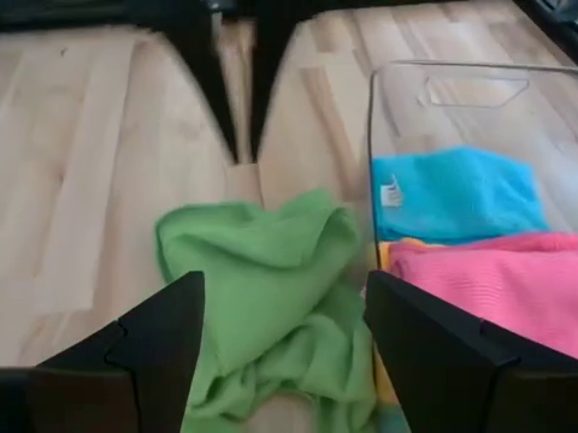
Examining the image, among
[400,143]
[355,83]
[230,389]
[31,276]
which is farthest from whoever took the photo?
[355,83]

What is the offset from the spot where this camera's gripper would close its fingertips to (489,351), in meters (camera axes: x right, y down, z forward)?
(0.032, 0.003, -0.044)

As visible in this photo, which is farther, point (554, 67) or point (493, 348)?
point (554, 67)

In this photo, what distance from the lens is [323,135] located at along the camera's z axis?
0.401 metres

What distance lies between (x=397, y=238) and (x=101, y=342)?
255 millimetres

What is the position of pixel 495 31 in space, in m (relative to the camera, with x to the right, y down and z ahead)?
(0.266, -0.240, 0.528)

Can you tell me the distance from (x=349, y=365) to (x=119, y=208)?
23.2cm

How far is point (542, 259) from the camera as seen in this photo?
0.662 ft

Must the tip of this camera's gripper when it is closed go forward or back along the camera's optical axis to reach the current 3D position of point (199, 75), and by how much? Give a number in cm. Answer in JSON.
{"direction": "forward", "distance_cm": 5.8}

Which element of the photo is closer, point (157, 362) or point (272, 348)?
point (157, 362)

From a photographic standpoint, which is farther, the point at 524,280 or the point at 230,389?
the point at 230,389

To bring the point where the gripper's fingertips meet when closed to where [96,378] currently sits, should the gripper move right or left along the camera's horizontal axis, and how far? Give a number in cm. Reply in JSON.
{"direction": "left", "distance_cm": 2.4}

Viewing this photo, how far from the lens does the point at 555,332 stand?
185 millimetres

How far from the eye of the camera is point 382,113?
0.425 meters

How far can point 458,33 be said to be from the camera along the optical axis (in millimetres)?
524

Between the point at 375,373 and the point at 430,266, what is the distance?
86mm

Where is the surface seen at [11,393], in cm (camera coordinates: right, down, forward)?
(-2.5, 1.6, 3.2)

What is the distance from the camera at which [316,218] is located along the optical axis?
0.271 meters

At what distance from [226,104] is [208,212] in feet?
0.522

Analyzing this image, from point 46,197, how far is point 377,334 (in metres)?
0.344

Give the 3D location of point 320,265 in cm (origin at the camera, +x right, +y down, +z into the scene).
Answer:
(2.1, 3.3, 27.0)

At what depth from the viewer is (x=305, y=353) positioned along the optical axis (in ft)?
0.804

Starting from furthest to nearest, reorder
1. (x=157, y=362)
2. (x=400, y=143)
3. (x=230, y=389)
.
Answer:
1. (x=400, y=143)
2. (x=230, y=389)
3. (x=157, y=362)

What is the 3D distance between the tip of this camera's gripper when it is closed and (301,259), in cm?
15.1

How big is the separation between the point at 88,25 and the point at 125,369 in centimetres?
59.2

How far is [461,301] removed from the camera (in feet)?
0.608

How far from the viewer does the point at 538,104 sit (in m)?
0.444
